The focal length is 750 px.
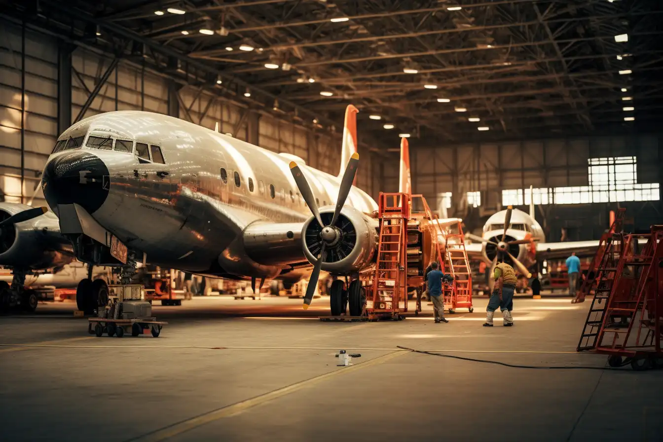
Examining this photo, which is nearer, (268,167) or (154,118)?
(154,118)

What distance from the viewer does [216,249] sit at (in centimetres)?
1836

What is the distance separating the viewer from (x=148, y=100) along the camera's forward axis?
38.3 m

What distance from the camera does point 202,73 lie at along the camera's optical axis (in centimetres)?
4266

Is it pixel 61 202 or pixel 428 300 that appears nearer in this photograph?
pixel 61 202

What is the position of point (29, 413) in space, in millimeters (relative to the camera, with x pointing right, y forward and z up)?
(-2685, 6668, -1707)

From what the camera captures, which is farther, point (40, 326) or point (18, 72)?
point (18, 72)

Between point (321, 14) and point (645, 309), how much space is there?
89.5ft

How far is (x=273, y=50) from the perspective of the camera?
124ft

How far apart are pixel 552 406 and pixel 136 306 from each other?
9.60 meters

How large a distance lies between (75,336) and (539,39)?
98.4 feet

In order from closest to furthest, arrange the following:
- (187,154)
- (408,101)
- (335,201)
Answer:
(187,154), (335,201), (408,101)

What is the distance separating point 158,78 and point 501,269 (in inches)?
1069

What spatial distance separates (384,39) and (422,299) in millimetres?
12930

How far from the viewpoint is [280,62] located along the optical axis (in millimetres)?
40781

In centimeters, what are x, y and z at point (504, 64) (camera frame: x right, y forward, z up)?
(932, 4044, 841)

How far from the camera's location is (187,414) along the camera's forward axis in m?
6.64

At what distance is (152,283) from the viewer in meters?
30.3

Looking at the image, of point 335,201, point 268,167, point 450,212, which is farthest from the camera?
point 450,212

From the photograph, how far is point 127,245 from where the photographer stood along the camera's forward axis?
628 inches

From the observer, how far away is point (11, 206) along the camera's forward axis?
20922mm

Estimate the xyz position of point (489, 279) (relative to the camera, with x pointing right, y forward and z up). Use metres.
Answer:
(7.71, 36.72, -2.88)

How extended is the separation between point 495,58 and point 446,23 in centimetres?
802
